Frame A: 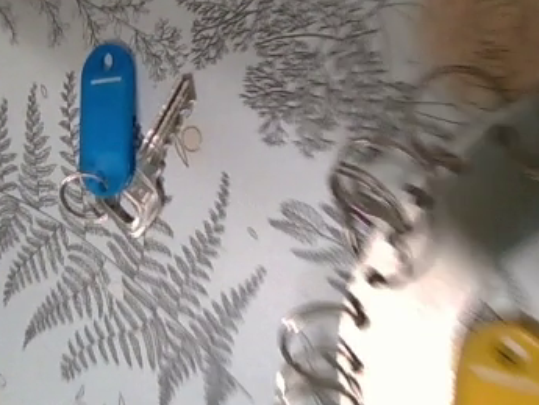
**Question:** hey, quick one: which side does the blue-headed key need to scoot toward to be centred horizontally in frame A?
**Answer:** right

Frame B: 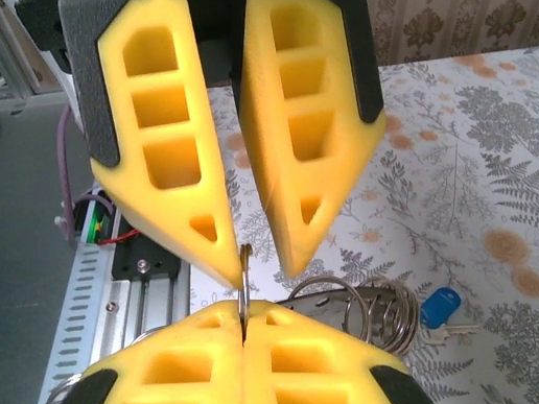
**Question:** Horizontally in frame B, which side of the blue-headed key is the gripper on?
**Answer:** left

